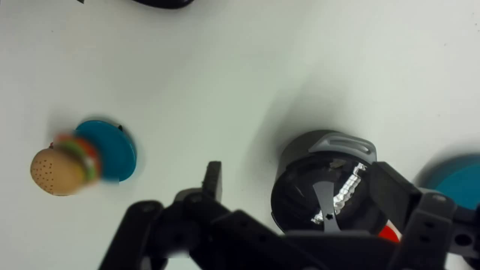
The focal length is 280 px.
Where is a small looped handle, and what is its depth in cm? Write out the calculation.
Position in the image: (337, 141)
Edges: (317, 141), (376, 152)
Span in pixels = sqrt((376 - 317)^2 + (152 - 141)^2) = 60 px
Physical span ≈ 5.2 cm
Distance = focal length * physical span / span in pixels = 280 * 5.2 / 60 = 24.3 cm
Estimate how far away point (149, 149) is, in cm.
39.1
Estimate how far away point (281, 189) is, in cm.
27.9
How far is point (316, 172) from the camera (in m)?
0.257
